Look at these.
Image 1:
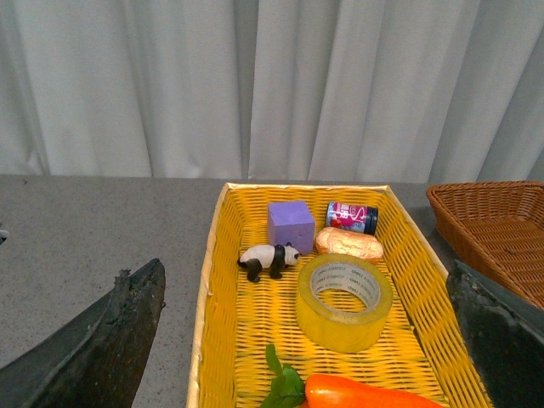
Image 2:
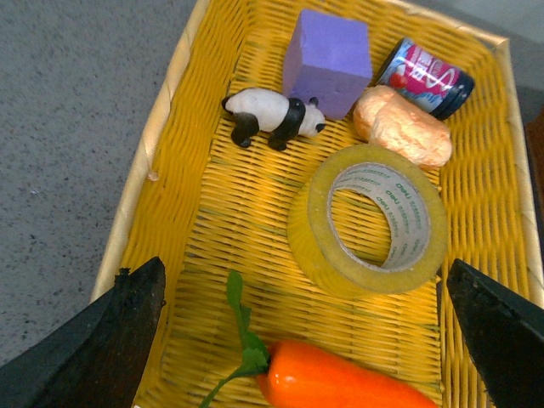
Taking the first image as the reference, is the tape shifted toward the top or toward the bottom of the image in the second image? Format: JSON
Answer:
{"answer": "toward the top"}
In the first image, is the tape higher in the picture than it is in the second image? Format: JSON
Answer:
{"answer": "no"}
